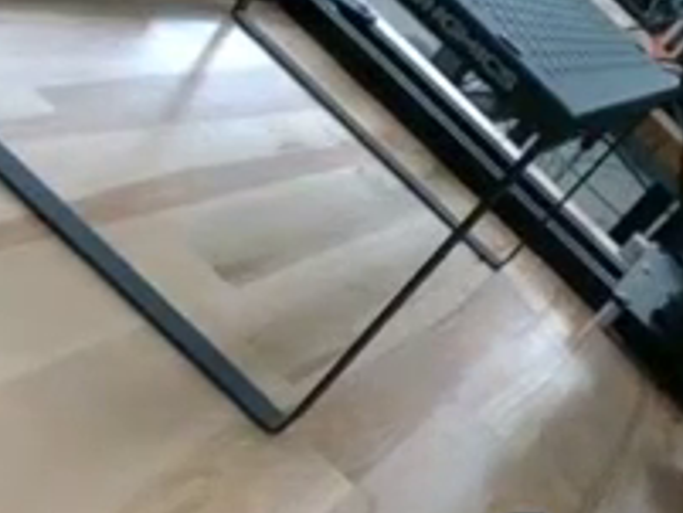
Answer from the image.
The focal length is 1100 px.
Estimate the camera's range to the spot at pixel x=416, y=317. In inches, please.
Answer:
About 22.4 inches.
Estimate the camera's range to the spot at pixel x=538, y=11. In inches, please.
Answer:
About 17.0 inches.
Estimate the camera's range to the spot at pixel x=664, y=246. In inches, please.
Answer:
About 34.8 inches.
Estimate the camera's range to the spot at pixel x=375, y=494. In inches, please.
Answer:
About 16.5 inches.
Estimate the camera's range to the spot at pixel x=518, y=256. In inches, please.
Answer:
About 29.5 inches.
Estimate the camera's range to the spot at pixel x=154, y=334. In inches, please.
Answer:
About 16.3 inches.
